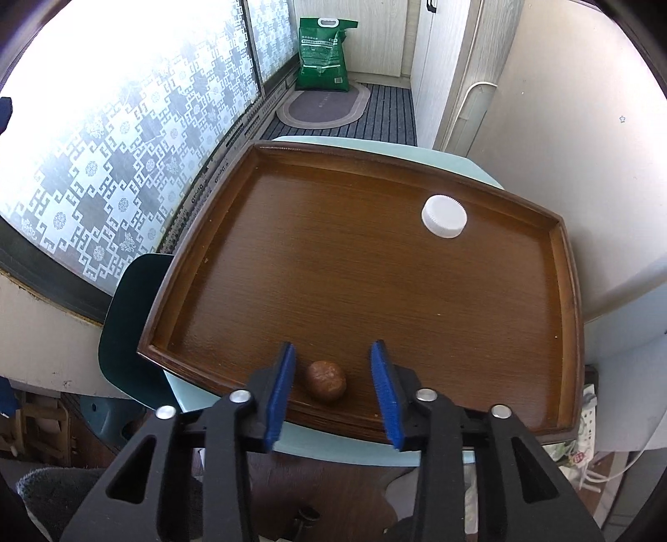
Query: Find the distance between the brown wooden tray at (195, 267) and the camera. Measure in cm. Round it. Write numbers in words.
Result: fifteen centimetres
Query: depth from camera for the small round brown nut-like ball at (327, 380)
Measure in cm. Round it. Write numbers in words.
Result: eleven centimetres
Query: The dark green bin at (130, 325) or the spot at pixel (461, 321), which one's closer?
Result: the spot at pixel (461, 321)
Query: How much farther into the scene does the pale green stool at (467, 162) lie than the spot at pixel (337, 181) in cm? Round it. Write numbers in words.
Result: three centimetres
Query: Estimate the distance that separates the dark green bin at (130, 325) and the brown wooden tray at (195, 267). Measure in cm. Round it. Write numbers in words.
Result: thirty-five centimetres
